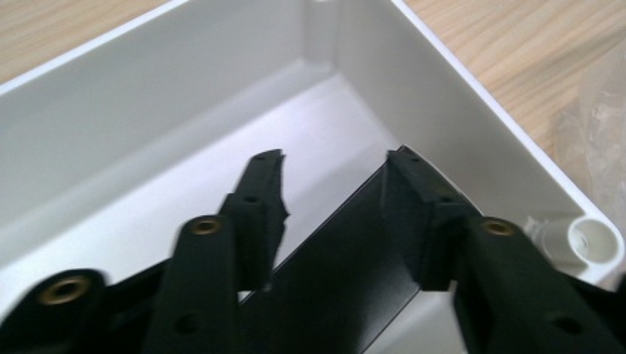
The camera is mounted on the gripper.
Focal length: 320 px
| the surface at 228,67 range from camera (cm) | 19 |
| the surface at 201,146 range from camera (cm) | 21 |
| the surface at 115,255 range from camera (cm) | 19 |
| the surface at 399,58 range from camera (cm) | 16 |
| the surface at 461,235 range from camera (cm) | 8 |
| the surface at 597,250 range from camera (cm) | 11 |
